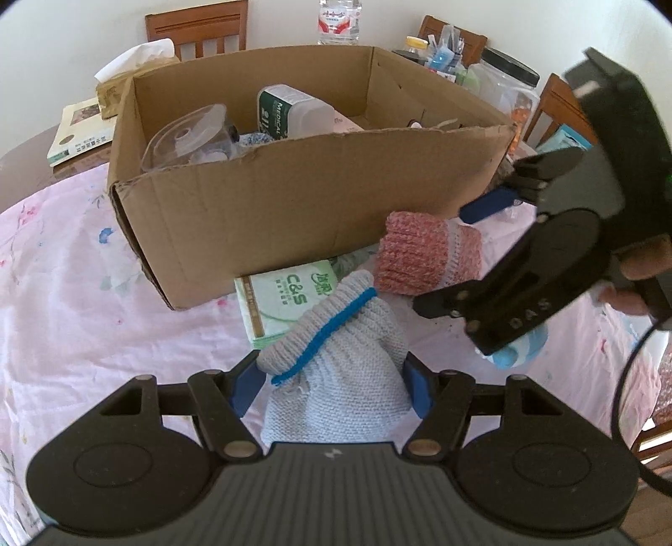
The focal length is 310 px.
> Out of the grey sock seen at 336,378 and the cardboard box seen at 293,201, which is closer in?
The grey sock.
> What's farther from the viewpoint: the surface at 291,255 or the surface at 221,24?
The surface at 221,24.
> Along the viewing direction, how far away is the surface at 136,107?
22.5 centimeters.
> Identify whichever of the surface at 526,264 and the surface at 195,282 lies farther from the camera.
The surface at 195,282.
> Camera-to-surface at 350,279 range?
14.7 centimeters.
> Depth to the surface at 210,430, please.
6.5 centimeters.
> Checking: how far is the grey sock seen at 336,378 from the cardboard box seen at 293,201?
9.4 centimeters.
